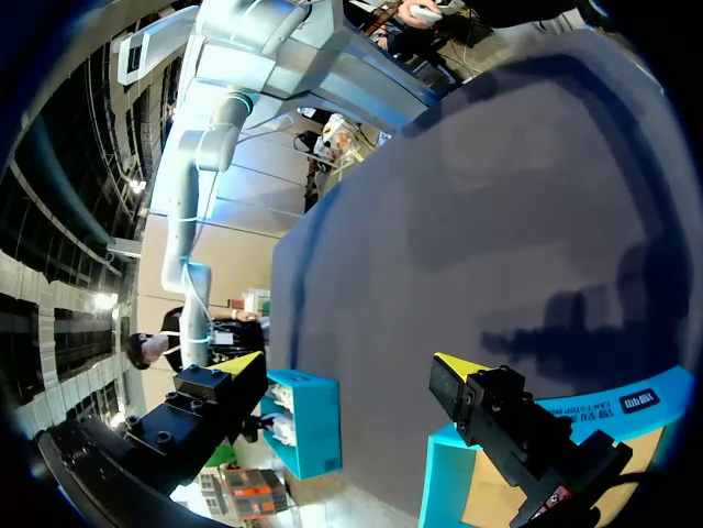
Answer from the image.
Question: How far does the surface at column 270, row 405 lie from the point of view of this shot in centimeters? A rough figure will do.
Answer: 77 centimetres.

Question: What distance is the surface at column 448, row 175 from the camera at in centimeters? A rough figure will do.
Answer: 41 centimetres.

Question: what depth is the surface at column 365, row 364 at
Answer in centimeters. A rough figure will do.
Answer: 52 centimetres.

